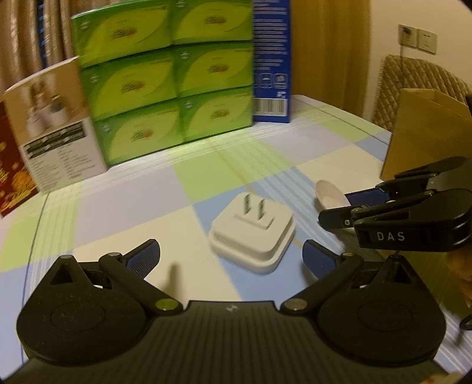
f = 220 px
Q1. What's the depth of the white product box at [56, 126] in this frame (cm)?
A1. 22.9 centimetres

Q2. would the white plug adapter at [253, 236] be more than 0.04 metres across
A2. Yes

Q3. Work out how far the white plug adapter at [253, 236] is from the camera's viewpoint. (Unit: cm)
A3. 16.5 centimetres

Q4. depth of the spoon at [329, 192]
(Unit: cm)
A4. 22.2 centimetres

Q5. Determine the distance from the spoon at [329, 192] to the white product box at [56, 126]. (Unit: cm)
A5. 36.5 centimetres

